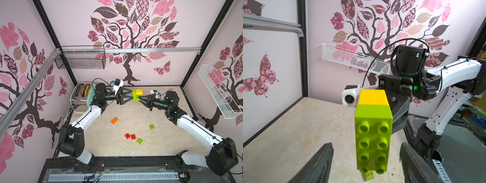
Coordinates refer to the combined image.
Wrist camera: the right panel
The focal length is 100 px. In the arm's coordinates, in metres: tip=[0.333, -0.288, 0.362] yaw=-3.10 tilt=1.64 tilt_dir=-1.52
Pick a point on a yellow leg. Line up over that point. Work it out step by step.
Yellow leg: pixel (372, 97)
Where the gripper would land: (364, 148)
Offset right in the picture ≈ 0.005 m
Offset up in the picture ≈ 0.038 m
Picture right, in the arm's axes = (cos(yaw), sin(yaw)) = (cos(-3.10), sin(-3.10)) = (-0.999, -0.042)
Picture up, in the arm's axes = (-sin(yaw), cos(yaw)) = (0.042, -0.999)
Move = offset right × picture right + offset up × picture up = 0.005 × (-0.999, -0.042) + 0.038 × (0.042, -0.999) = (-0.003, -0.038) m
Goal = tip + move = (0.333, -0.288) + (-0.003, -0.038) = (0.330, -0.326) m
Distance to move = √((-0.003)² + (-0.038)²) = 0.038 m
Lined up before moving (within 0.02 m)? 0.038 ≥ 0.02, so no
